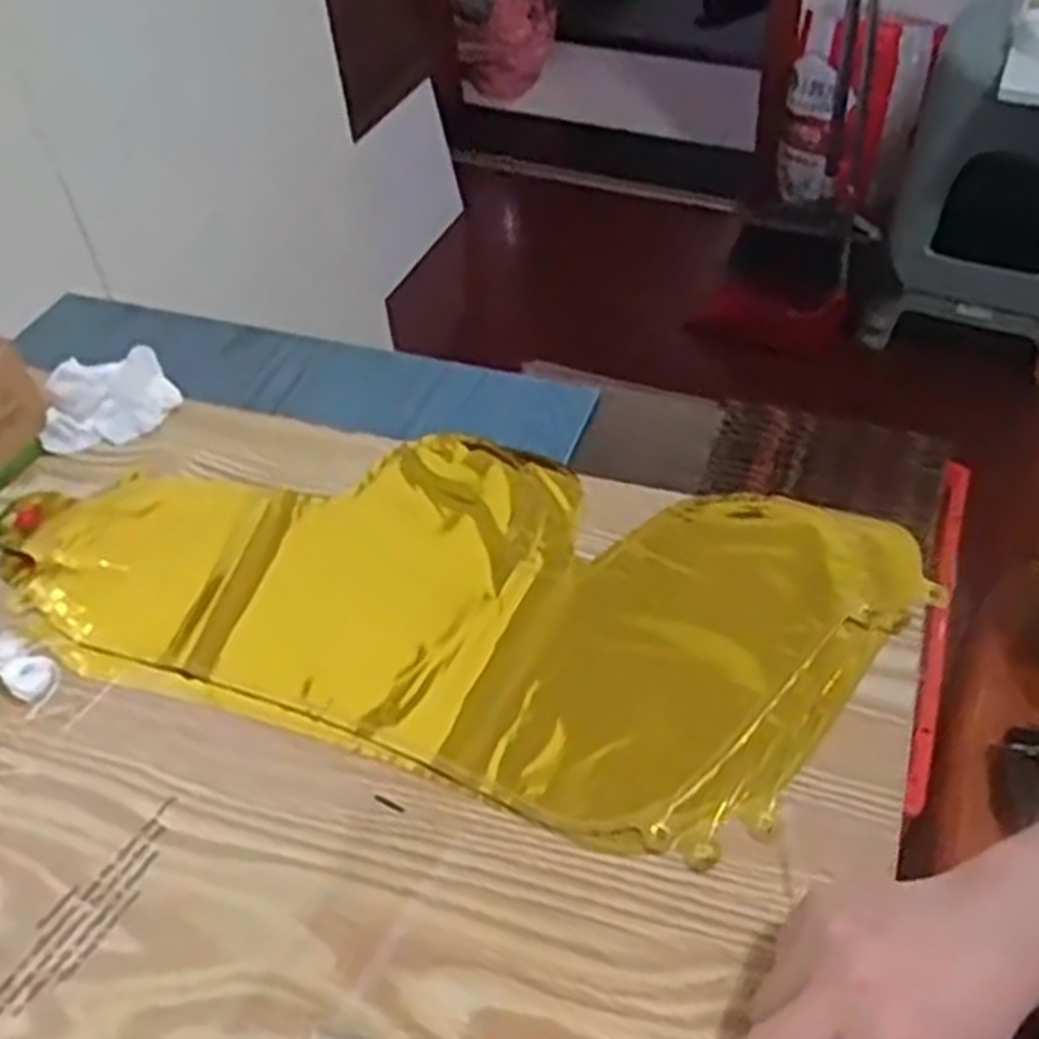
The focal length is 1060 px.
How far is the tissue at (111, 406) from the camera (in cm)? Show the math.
Edge pixels: (43, 426), (183, 398)
Real size ≈ 8.3 cm
Size in the image = √((183 - 43)² + (426 - 398)²) = 143 px
Depth = focal length · real size / size in the image = 1060 · 8.3 / 143 = 61.5 cm
